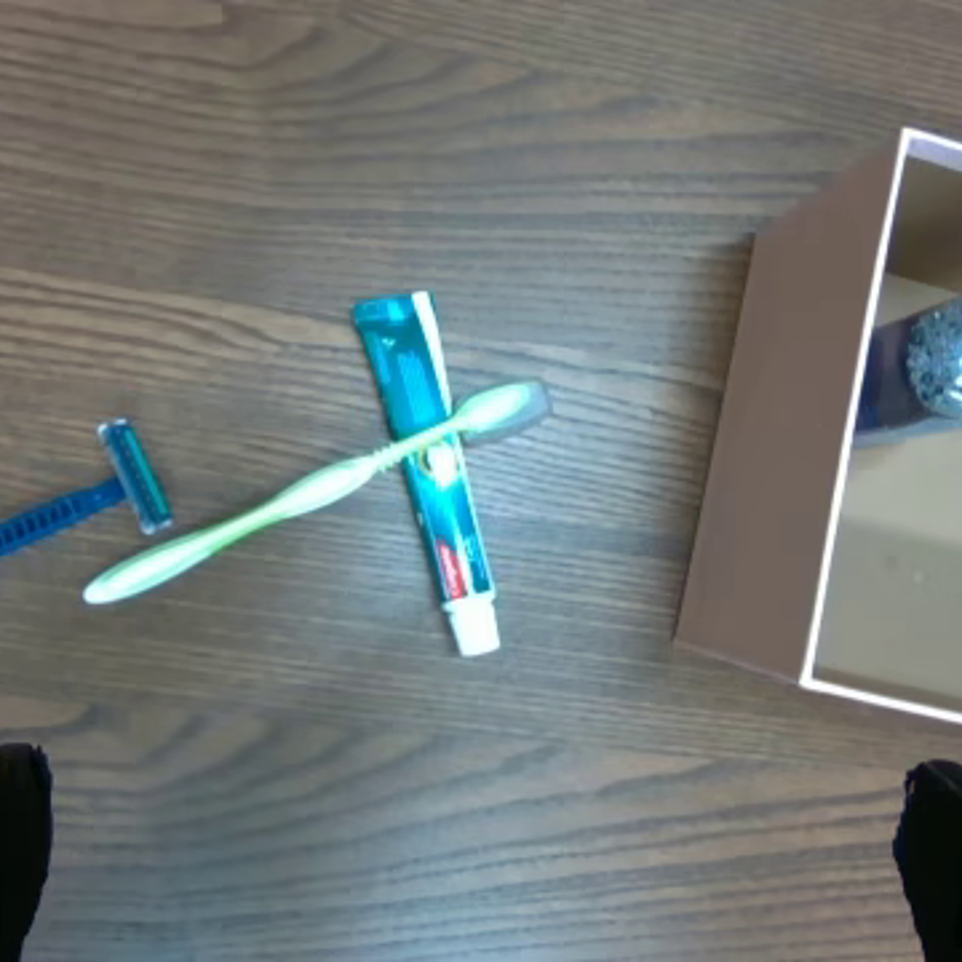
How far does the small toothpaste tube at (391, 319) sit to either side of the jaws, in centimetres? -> 3.6 to the left
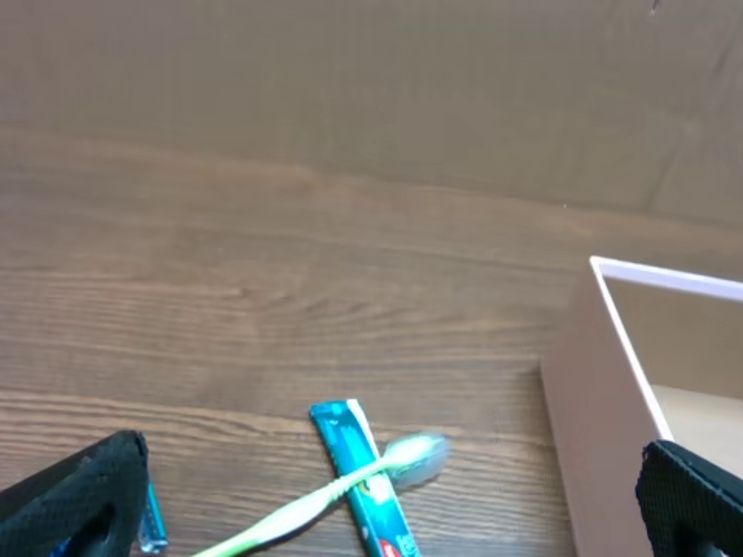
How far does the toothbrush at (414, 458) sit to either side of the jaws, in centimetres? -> 1.1 to the right
